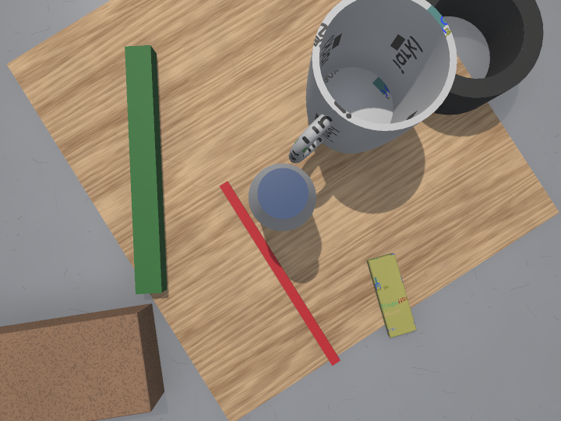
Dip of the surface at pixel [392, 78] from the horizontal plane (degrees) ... 85
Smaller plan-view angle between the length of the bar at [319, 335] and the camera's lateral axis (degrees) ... 58
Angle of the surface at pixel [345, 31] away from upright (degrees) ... 1
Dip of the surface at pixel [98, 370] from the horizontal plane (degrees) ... 0
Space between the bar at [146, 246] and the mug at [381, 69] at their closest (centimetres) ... 11.8
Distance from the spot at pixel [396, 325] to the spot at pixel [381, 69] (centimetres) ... 22.2
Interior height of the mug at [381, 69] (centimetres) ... 10.1
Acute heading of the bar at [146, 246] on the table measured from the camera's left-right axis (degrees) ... 87
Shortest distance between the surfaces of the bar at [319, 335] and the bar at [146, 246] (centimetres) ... 5.2
